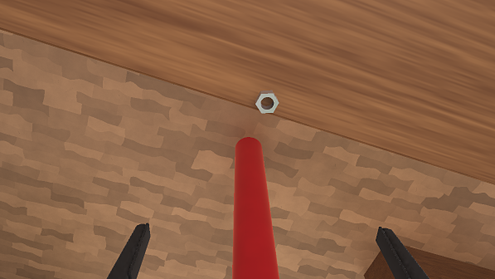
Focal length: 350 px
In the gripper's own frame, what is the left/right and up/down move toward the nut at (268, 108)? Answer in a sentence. Move the gripper 1.1 centimeters right and 0.3 centimeters up.
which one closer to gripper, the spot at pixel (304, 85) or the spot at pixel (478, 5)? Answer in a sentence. The closer one is the spot at pixel (304, 85).
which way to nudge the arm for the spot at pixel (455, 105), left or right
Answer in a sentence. I'm going with right.
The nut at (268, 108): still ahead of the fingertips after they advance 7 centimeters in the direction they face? Yep.
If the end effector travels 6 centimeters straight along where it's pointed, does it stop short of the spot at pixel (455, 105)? Yep.
